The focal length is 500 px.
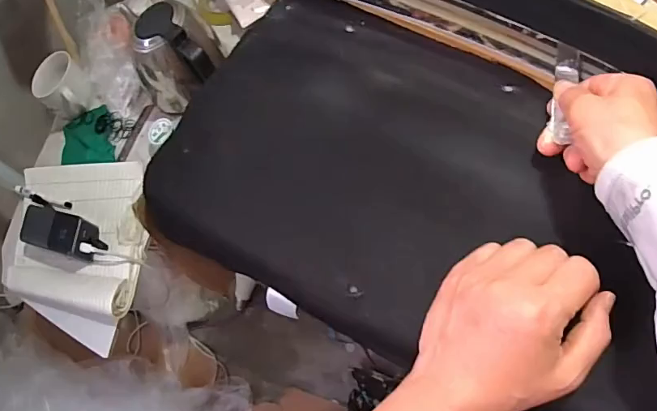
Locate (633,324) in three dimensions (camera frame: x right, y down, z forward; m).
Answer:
(0.191, 0.079, 0.268)

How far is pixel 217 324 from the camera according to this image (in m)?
1.021

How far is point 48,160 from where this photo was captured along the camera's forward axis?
0.710 meters

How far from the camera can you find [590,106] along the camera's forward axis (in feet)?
0.836

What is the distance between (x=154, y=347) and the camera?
3.323 feet

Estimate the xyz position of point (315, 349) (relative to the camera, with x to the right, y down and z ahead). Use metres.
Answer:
(-0.037, 0.295, 1.011)

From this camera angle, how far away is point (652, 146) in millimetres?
226

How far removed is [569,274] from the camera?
0.239 metres

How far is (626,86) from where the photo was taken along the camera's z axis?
253 millimetres

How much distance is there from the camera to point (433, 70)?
14.46 inches

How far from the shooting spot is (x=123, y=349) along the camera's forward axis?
1.006 metres

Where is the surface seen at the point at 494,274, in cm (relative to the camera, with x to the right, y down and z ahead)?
(8.8, 3.7, 25.4)
